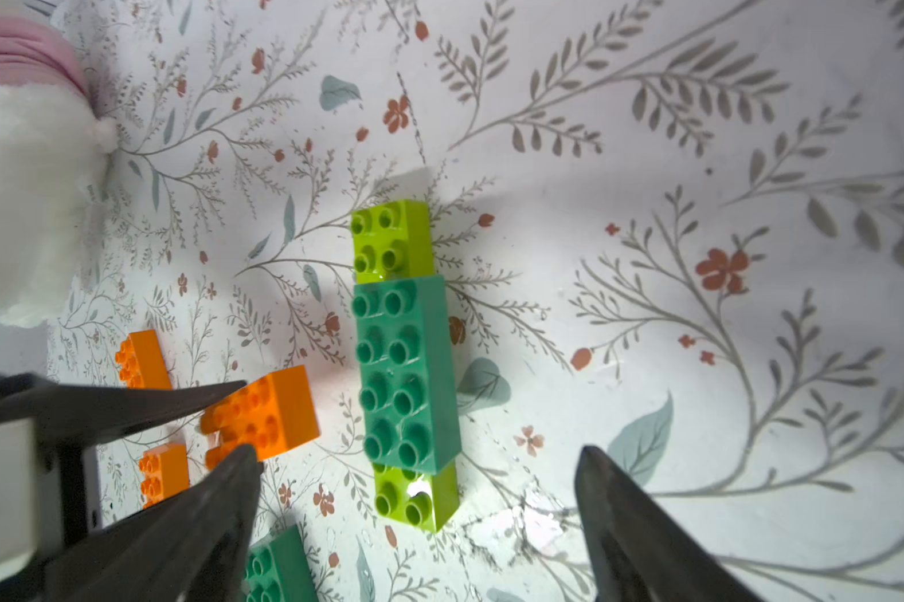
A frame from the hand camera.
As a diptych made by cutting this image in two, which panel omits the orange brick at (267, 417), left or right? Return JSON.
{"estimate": "right"}
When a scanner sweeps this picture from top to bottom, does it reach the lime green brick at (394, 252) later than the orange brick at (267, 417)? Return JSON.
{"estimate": "no"}
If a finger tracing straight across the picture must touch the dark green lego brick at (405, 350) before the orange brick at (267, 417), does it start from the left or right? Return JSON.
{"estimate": "right"}
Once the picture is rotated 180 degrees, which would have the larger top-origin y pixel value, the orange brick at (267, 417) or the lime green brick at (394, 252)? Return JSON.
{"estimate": "the lime green brick"}
